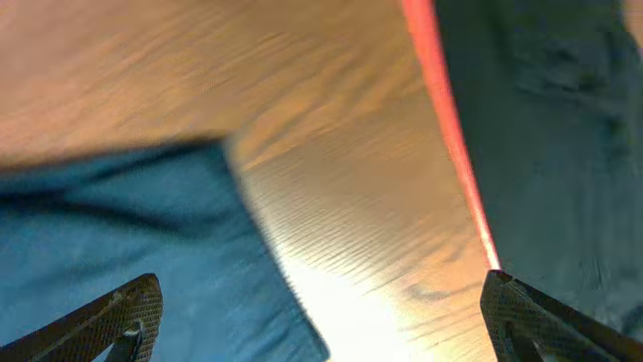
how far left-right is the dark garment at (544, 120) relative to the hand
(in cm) 22.0 centimetres to the right
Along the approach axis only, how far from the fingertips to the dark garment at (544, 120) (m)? 0.243 metres
